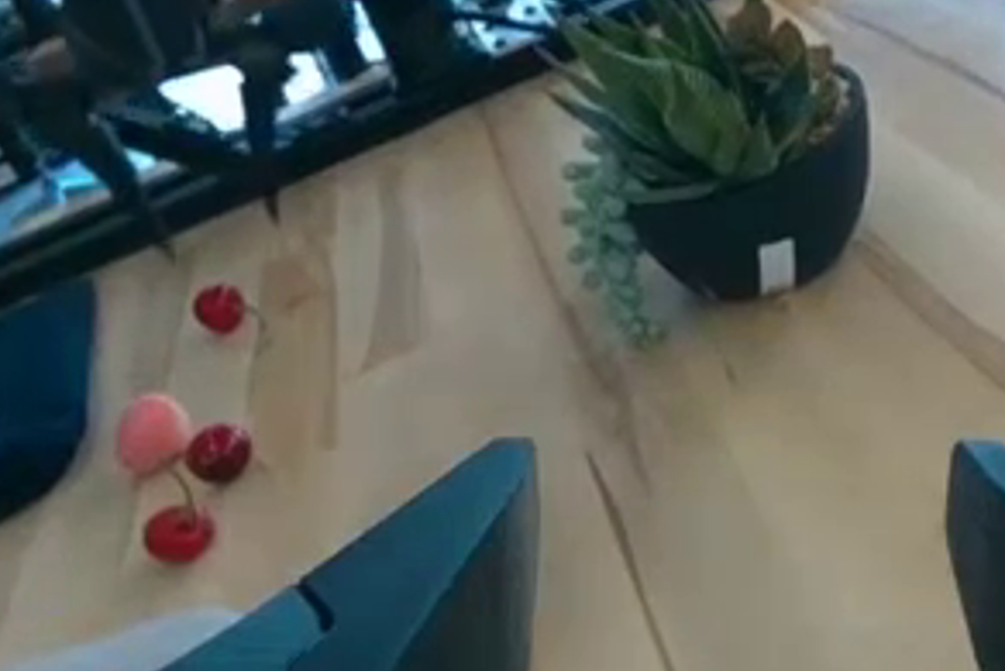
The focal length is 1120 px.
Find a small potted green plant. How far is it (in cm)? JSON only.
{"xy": [721, 180], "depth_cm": 36.9}
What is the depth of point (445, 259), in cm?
53.8
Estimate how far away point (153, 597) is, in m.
0.389
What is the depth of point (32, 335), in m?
0.615
